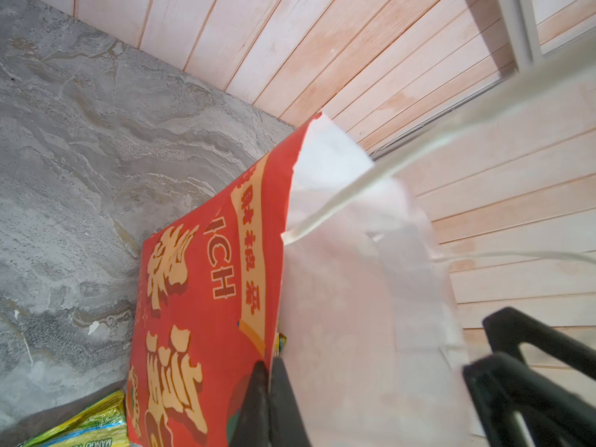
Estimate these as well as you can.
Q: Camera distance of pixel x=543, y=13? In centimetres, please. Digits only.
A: 47
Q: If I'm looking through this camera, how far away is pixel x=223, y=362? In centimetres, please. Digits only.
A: 10
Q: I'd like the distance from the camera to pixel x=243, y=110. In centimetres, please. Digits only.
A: 48
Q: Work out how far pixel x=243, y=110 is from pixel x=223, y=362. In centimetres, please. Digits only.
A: 47
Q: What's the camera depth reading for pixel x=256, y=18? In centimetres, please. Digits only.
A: 37
